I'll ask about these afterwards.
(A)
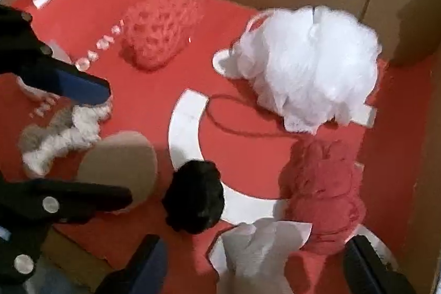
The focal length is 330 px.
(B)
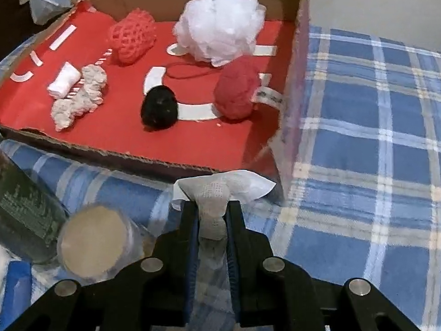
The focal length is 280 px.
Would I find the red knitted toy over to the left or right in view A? right
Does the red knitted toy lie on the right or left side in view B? left
